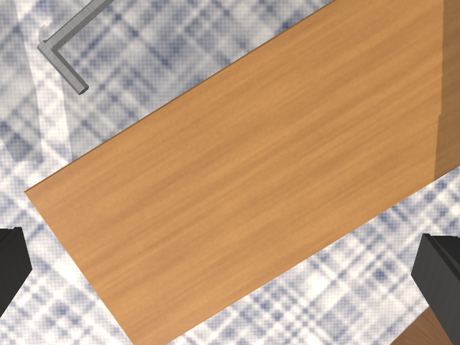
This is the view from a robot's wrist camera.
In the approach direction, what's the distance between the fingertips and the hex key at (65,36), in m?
0.033 meters forward.
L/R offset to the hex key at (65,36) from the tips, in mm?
It comes to 42 millimeters left.
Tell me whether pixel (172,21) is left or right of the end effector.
left
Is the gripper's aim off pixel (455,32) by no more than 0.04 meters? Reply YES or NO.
NO
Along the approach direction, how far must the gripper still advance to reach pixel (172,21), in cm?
Looks like 3.9 centimeters.
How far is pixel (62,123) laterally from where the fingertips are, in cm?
It comes to 4.6 centimeters left.
